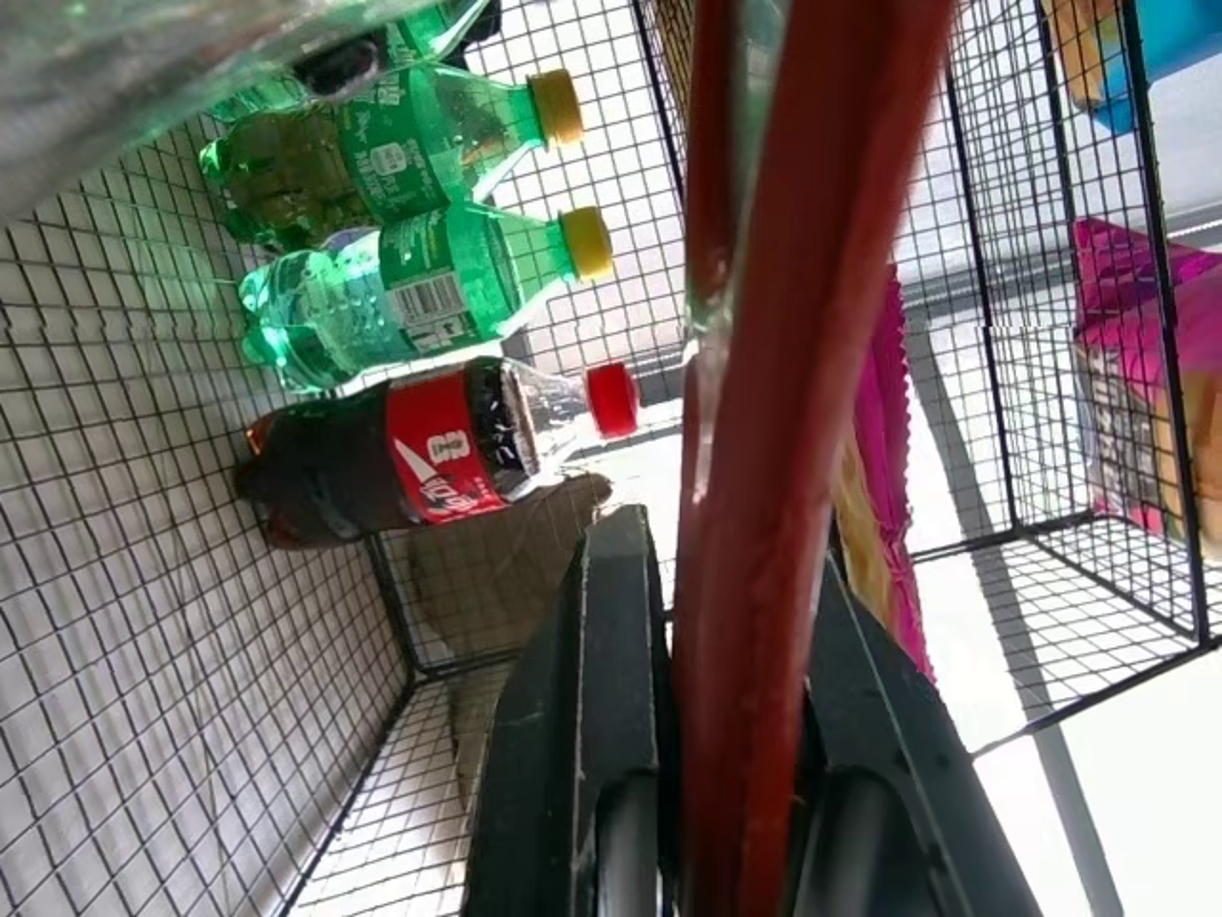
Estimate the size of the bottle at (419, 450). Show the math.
Physical size ≈ 15.4 cm
Endpoints: (241, 496), (636, 396)
Apparent size = √((636 - 241)² + (496 - 396)²) = 407 px
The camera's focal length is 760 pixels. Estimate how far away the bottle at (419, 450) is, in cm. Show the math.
Distance from the camera = focal length × physical size / apparent size = 760 × 15.4 / 407 = 28.8 cm
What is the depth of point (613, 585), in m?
0.078
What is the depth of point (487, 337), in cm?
31.8
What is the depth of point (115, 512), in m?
0.221
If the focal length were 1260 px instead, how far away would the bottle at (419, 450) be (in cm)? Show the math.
Distance from the camera = focal length × physical size / apparent size = 1260 × 15.4 / 407 = 47.7 cm
